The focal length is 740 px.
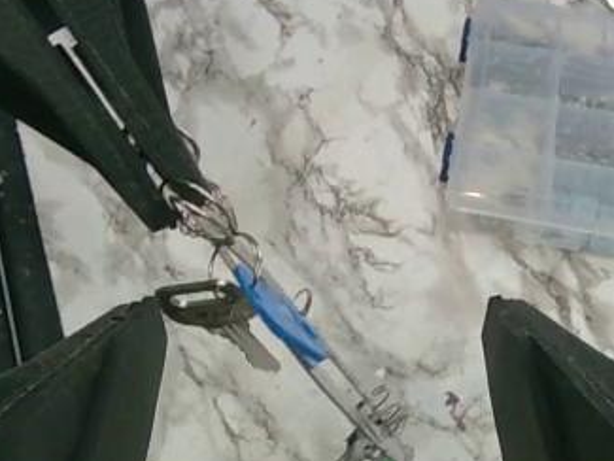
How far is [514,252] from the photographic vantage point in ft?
1.636

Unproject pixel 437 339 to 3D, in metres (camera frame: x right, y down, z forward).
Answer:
(0.083, 0.069, 0.467)

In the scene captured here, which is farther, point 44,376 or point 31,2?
point 31,2

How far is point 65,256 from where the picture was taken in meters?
0.508

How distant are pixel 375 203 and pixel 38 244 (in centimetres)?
23.4

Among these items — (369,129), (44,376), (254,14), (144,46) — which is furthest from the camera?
(254,14)

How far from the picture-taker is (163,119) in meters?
0.178

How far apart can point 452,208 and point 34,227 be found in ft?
0.944

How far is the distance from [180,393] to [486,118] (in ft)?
0.903

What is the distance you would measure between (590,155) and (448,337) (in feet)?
0.520

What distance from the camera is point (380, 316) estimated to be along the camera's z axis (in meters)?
0.476

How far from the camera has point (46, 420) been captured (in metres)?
0.096

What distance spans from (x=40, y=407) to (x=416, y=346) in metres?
0.387

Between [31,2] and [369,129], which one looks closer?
[31,2]

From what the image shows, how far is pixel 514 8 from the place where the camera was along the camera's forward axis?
0.577m

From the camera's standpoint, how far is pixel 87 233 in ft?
1.698

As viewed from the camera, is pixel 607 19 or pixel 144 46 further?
pixel 607 19

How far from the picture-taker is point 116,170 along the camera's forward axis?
178 millimetres

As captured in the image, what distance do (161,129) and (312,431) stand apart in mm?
299

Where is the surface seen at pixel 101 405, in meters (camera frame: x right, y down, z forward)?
(-0.032, 0.027, 0.117)

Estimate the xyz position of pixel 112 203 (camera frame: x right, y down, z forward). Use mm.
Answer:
(-137, -20, 531)

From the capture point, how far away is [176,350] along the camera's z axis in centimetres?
47.0

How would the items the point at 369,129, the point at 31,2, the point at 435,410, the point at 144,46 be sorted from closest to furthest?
the point at 31,2
the point at 144,46
the point at 435,410
the point at 369,129
